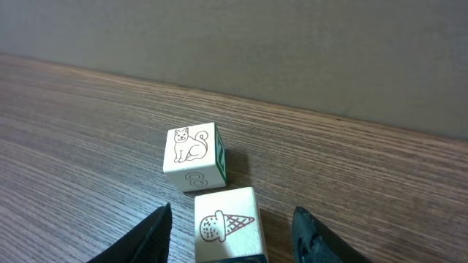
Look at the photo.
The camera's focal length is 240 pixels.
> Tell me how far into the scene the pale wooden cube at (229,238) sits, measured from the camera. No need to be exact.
10cm
